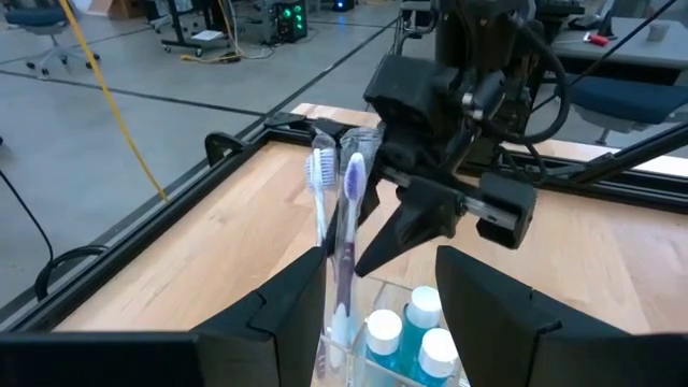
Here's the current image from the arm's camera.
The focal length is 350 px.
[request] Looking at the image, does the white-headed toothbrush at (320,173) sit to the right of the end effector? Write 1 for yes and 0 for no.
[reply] 0
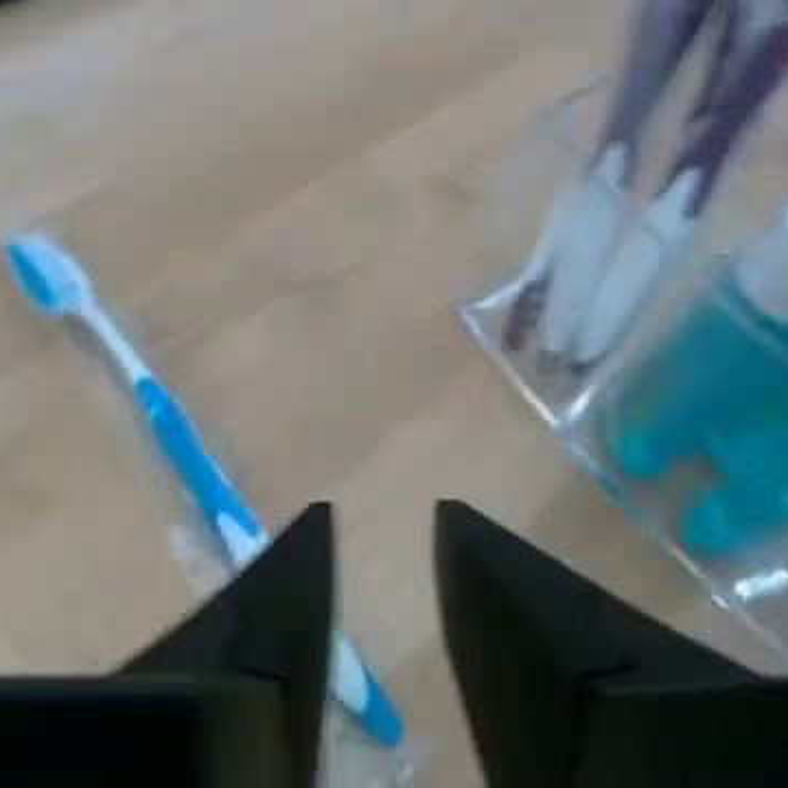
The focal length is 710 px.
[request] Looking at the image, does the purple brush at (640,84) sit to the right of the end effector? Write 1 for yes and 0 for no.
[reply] 1
